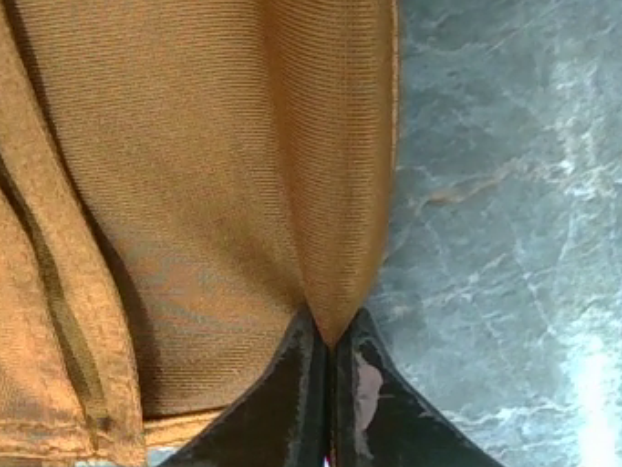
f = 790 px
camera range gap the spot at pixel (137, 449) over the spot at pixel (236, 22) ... 4 cm
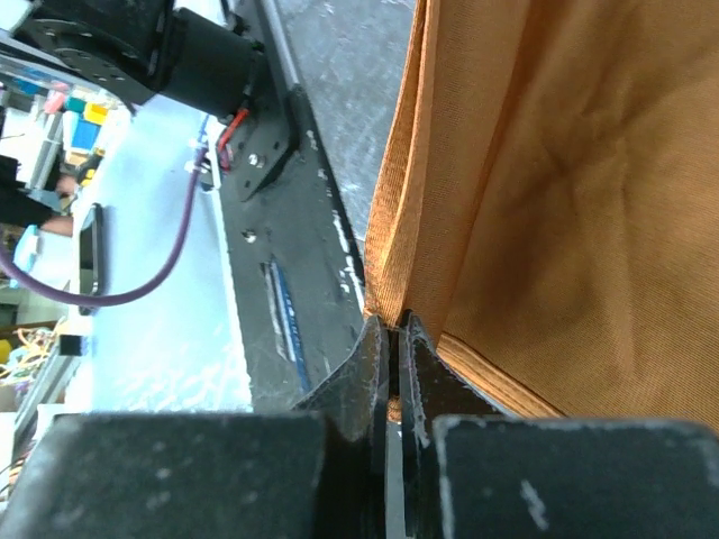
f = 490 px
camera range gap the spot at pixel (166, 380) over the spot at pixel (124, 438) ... 39 cm
